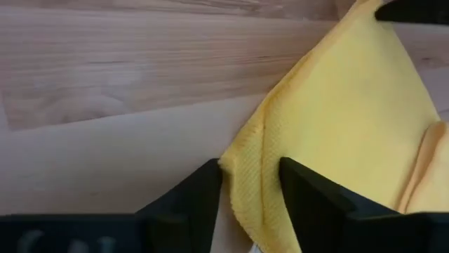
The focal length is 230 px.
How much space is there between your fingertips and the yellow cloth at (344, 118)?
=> I estimate 7.7 centimeters.
